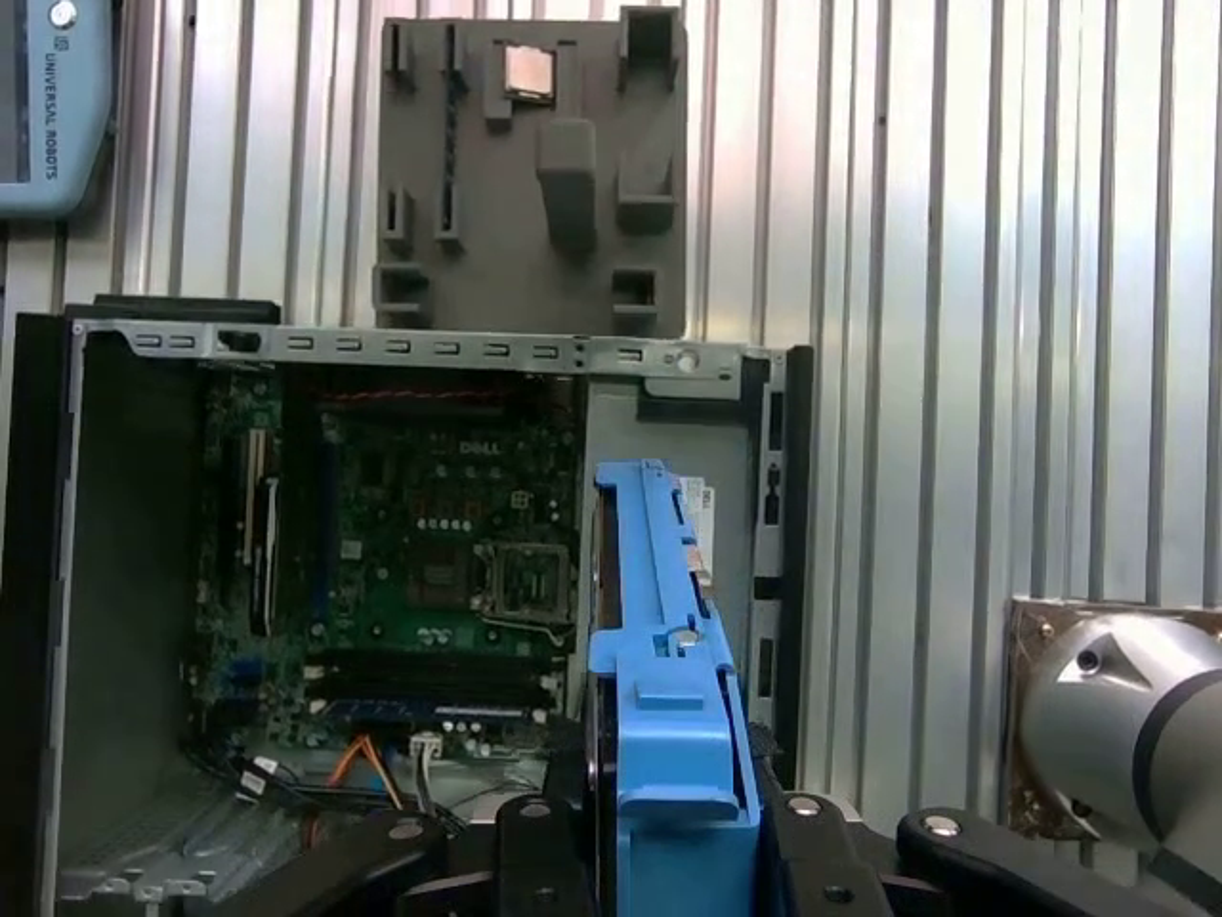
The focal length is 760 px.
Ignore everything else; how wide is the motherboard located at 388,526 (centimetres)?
24 centimetres.

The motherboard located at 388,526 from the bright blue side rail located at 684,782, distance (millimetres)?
402 millimetres.

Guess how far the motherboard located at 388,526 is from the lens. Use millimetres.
490 millimetres.

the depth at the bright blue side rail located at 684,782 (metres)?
0.12 metres.

